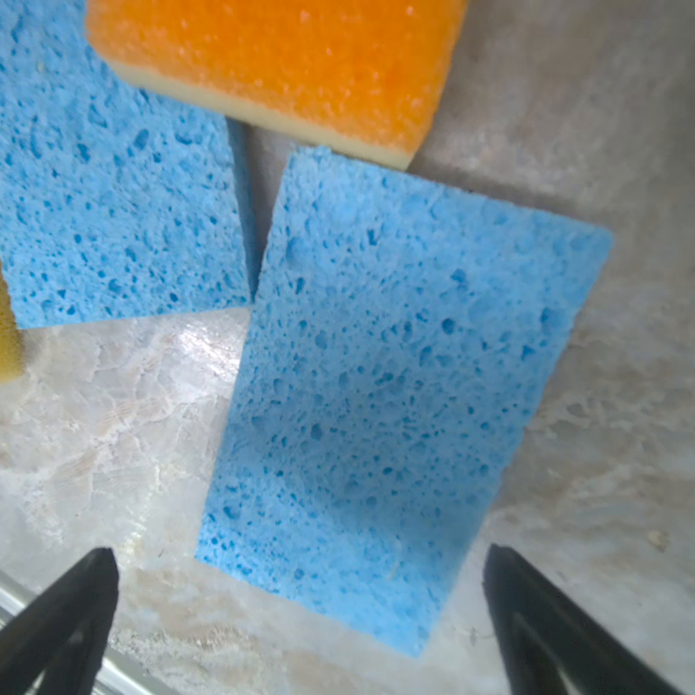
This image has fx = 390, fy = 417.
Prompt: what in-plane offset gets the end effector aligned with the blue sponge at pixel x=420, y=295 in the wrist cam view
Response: right by 3.1 centimetres; up by 5.5 centimetres

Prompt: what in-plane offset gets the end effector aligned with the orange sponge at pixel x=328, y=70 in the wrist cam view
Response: right by 0.6 centimetres; up by 9.8 centimetres

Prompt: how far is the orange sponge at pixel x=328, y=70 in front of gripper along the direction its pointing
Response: about 2.5 centimetres

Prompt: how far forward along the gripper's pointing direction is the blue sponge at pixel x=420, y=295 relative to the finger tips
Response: about 2.8 centimetres

